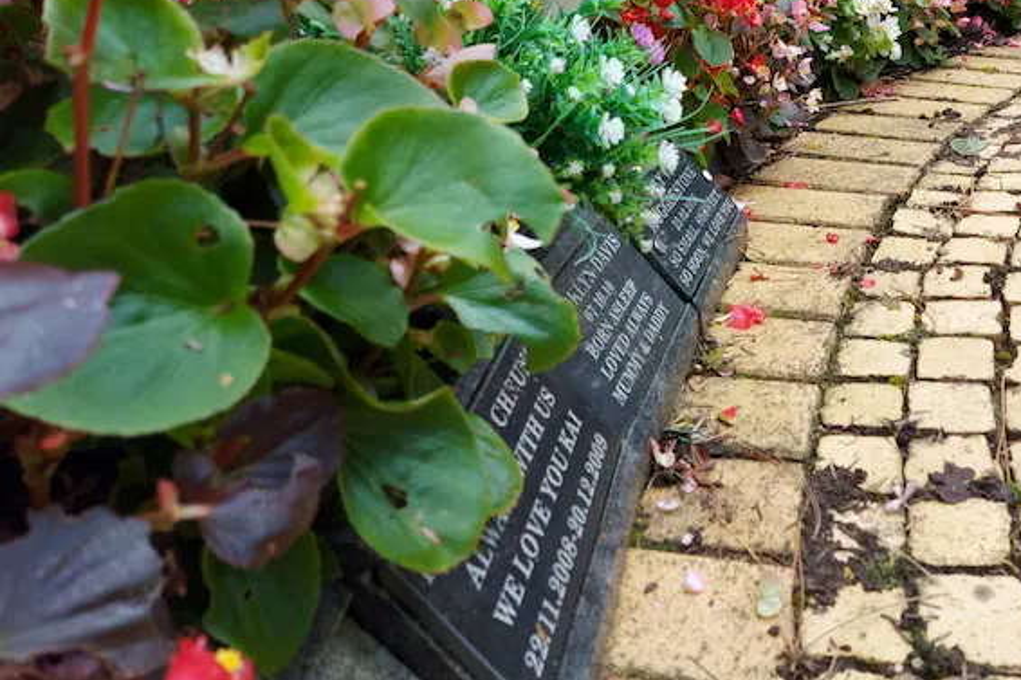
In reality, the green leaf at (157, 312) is 7.6cm wide.
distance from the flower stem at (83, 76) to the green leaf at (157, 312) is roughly 7.3cm
